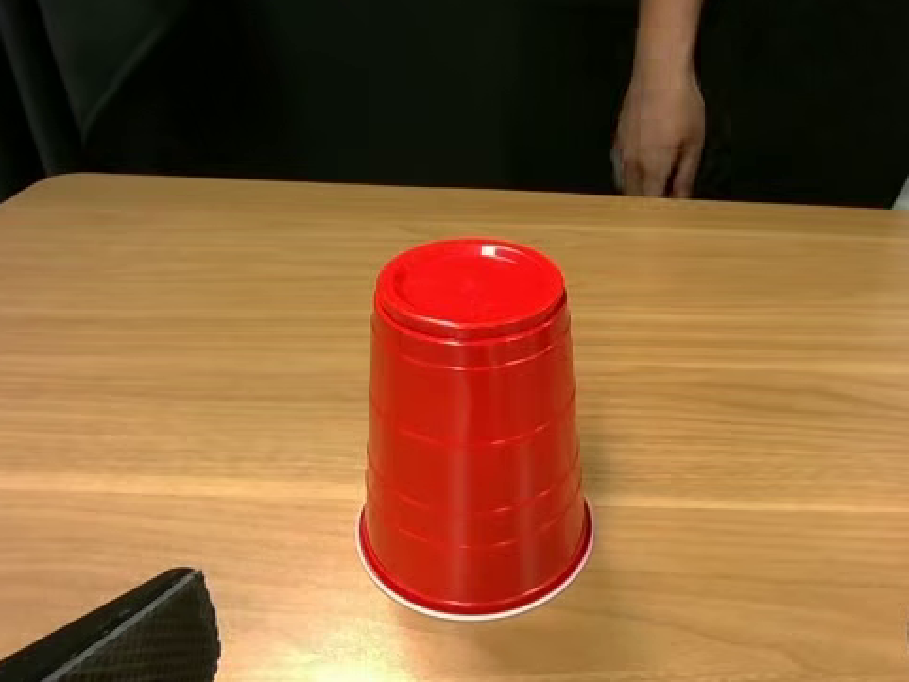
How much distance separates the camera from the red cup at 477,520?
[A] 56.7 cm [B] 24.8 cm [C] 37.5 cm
B
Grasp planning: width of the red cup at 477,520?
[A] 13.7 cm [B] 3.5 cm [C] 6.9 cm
C
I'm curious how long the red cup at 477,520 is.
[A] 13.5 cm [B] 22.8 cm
A
